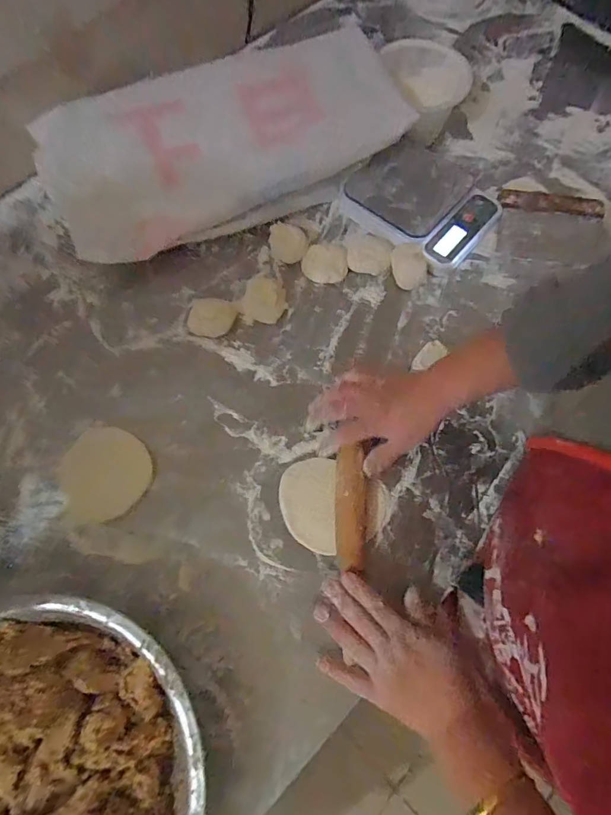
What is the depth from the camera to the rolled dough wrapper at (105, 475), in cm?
48.6
